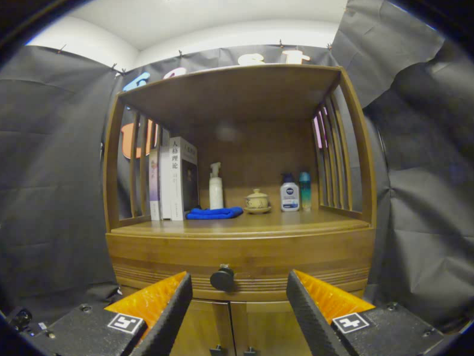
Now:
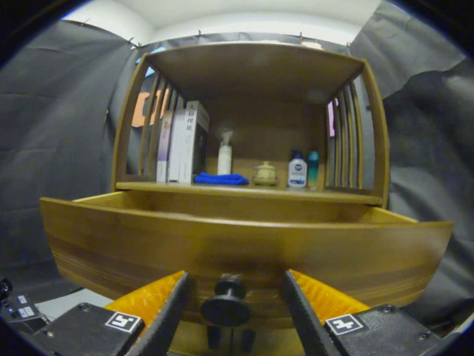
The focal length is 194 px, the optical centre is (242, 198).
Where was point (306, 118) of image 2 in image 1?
[292, 136]
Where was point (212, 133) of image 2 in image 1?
[201, 165]
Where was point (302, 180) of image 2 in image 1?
[295, 203]
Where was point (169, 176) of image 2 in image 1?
[162, 215]
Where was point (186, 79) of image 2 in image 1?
[166, 112]
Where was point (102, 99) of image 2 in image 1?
[95, 132]
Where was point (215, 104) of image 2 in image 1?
[201, 134]
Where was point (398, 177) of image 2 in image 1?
[398, 181]
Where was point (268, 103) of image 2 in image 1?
[252, 126]
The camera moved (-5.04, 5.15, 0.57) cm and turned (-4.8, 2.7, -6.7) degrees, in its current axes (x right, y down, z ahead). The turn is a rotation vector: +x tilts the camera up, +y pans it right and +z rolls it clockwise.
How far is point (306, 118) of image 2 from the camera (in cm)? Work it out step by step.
Same point in image 1: (292, 136)
Lens distortion: too large to triangulate
Depth by eye ≈ 62.2 cm
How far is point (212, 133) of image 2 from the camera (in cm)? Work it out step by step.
Same point in image 1: (201, 165)
Lens distortion: too large to triangulate
Depth by eye ≈ 65.6 cm
